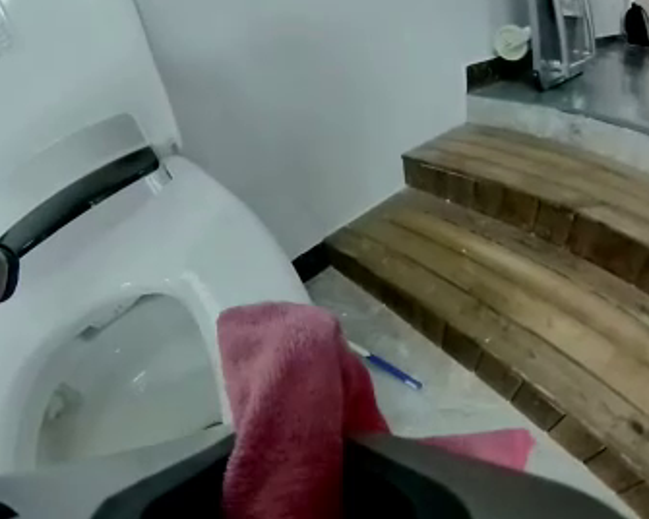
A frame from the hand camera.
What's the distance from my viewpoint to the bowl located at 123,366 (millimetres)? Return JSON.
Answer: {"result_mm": 332}
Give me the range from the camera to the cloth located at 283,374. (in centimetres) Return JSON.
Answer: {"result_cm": 7.4}
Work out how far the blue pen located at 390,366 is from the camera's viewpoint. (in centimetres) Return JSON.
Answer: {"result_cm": 58.7}
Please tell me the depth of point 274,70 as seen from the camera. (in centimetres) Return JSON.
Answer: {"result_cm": 54.9}
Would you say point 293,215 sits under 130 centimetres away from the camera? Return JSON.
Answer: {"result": true}
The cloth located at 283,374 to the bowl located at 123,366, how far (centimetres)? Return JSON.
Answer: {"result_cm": 39.0}
